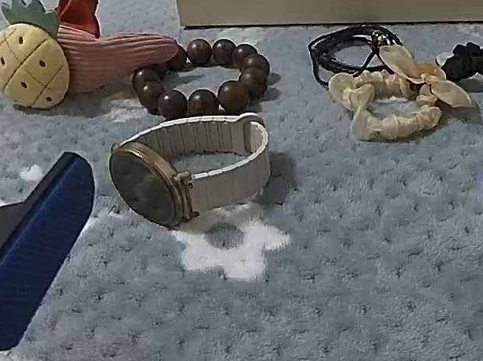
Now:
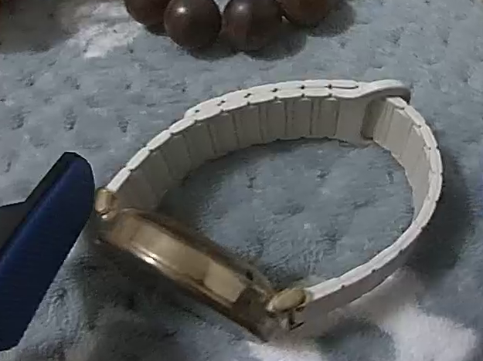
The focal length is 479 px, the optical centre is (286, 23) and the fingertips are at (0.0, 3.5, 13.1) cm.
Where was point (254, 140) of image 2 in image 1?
[192, 149]
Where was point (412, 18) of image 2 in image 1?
[294, 110]
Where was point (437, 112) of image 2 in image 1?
[293, 147]
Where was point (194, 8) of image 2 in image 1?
[173, 97]
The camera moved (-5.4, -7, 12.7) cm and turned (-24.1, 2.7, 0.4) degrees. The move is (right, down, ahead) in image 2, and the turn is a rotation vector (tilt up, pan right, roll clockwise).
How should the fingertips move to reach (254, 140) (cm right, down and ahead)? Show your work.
Same point in image 1: (192, 149)
Lens distortion: small
With the camera's turn undone = (192, 149) rotated by (24.1, -2.7, -0.4) degrees = (170, -55)
Disparity in y = -55 - 140 = -195 px
Pixels from centre = -55 - 23 = -78 px
Depth = (focal length * move down - pixels from centre * move ahead) / disparity = (479 * (-7) - (-78) * 12.7) / (-195) = (-3353 - (-990.6)) / (-195) = -2362.4 / (-195) = 12.1 cm
Right of the camera = (x - centre x) * depth / focal length = (254 - 286) * 12.1 / 479 = -0.8 cm
Down from the camera = (y - centre y) * depth / focal length = (140 - 23) * 12.1 / 479 = 3.0 cm
From the fingertips = (right, down, depth) - fingertips = (-0.8, 3.0, 12.1) - (0.0, 3.5, 13.1) = (-0.8, -0.5, -1.0) cm
Is that point where the fingertips would close? yes
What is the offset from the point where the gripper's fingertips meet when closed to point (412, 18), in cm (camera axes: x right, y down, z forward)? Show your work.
Same point in image 1: (294, 110)
Lens distortion: small
With the camera's turn undone = (294, 110) rotated by (24.1, -2.7, -0.4) degrees = (271, -95)
Disparity in x = 271 - 412 = -141 px
Pixels from centre = 271 - 286 = -15 px
Depth = (focal length * move right - pixels from centre * move ahead) / disparity = (479 * (-5.4) - (-15) * 12.7) / (-141) = (-2586.6 - (-190.5)) / (-141) = -2396.1 / (-141) = 17.0 cm
Right of the camera = (x - centre x) * depth / focal length = (412 - 286) * 17.0 / 479 = 4.5 cm
Down from the camera = (y - centre y) * depth / focal length = (18 - 23) * 17.0 / 479 = -0.2 cm
From the fingertips = (right, down, depth) - fingertips = (4.5, -0.2, 17.0) - (0.0, 3.5, 13.1) = (4.5, -3.7, 3.9) cm
Is that point where the fingertips would close? no
